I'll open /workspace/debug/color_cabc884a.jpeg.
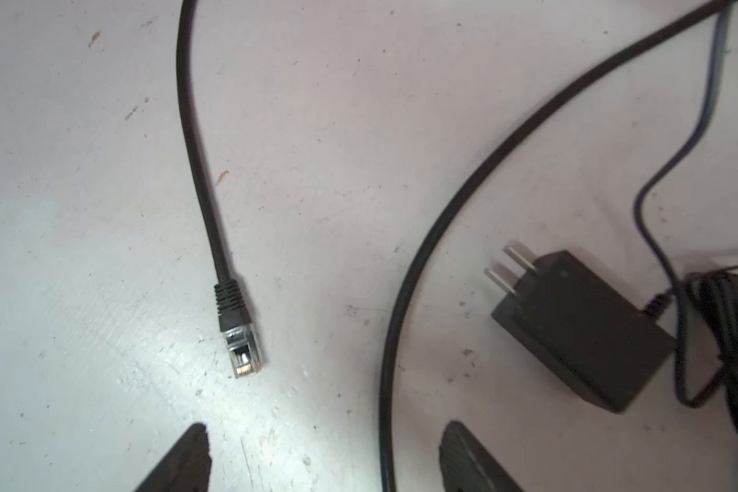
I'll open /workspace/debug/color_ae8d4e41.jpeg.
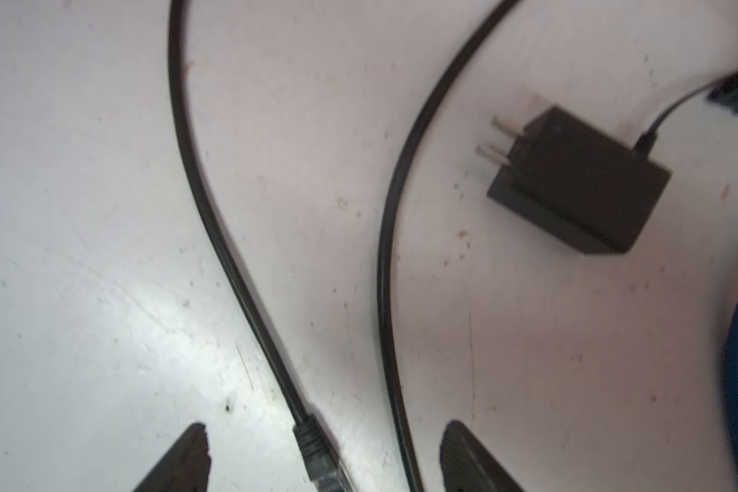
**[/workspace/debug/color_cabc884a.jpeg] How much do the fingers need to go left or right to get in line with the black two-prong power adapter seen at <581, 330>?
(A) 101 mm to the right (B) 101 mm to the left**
A

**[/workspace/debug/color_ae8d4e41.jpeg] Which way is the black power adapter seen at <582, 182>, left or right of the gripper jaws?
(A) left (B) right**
B

